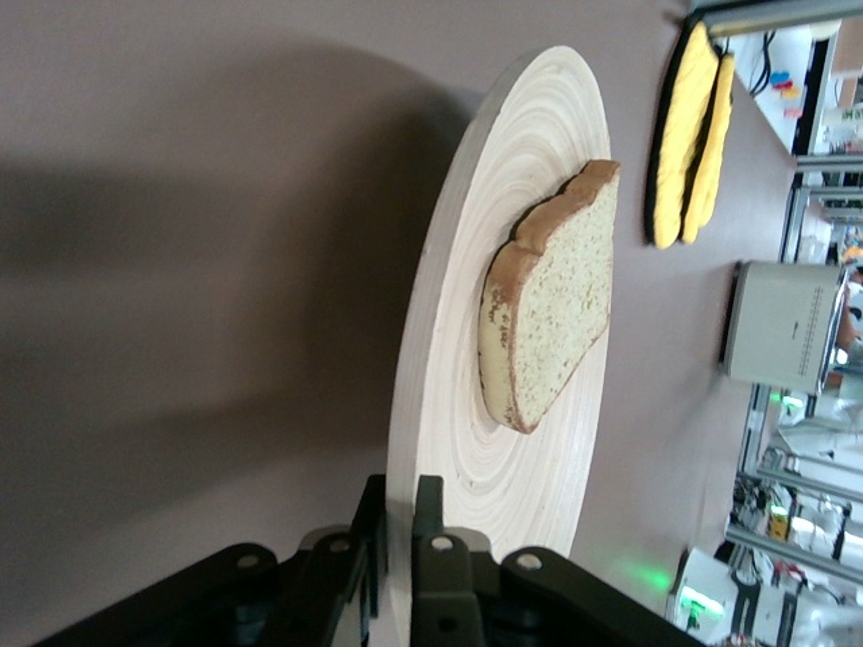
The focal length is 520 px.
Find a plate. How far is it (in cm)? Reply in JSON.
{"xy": [540, 150], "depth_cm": 24.8}
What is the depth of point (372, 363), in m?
0.269
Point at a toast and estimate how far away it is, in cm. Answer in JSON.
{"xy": [553, 310], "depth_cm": 26.4}
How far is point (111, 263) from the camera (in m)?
0.167
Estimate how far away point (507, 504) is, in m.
0.288
